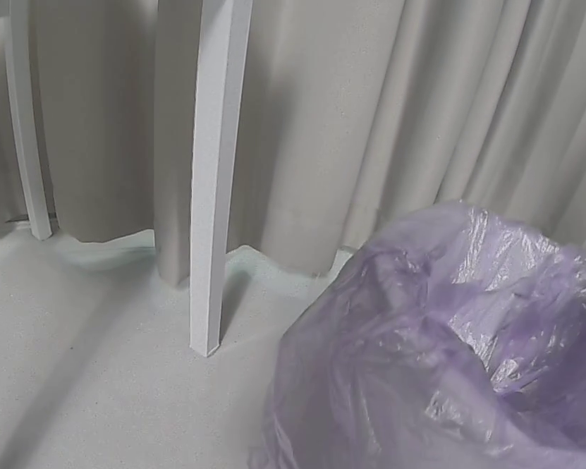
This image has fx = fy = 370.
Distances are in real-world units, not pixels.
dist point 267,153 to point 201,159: 21.6 cm
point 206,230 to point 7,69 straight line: 38.9 cm
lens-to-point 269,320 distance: 46.9 cm
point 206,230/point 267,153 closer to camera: point 206,230
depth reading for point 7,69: 40.4 cm
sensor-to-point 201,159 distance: 29.6 cm
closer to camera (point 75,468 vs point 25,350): point 75,468
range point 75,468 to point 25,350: 17.7 cm
